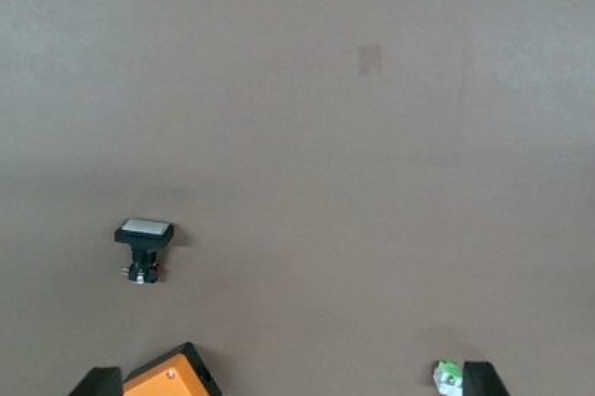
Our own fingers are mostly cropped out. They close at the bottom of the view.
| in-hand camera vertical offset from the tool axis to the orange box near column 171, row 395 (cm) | 19.0 down |
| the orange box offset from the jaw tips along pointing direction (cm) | 35.8 |
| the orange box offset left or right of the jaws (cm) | 14.2 left |
